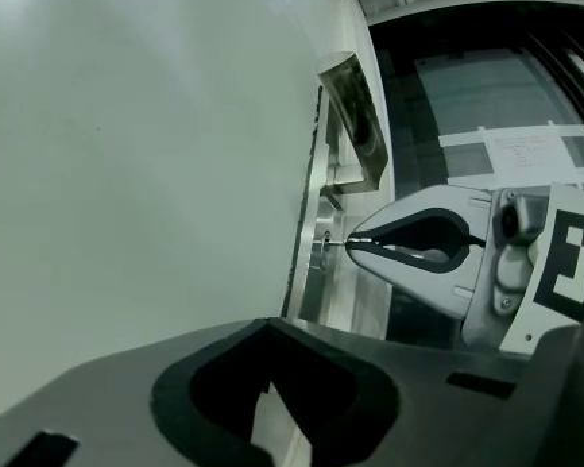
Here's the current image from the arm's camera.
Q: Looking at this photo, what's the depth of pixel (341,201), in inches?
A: About 8.9 in.
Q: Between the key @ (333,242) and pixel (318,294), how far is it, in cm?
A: About 5.4 cm.
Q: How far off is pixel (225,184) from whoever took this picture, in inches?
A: About 4.3 in.
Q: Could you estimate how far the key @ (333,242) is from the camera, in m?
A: About 0.206 m.
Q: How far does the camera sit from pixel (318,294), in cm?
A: About 18.6 cm.
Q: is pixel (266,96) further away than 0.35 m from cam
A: No.
